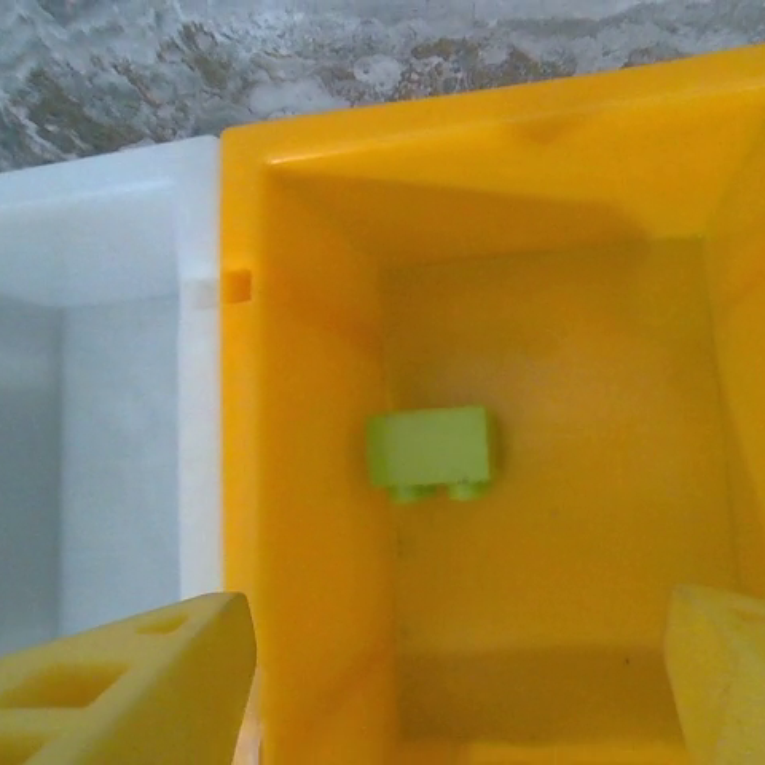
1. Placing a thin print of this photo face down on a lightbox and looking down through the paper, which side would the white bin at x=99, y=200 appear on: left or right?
right
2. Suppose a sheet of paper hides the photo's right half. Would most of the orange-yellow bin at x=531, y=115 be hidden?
yes
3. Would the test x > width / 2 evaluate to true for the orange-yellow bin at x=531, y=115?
yes
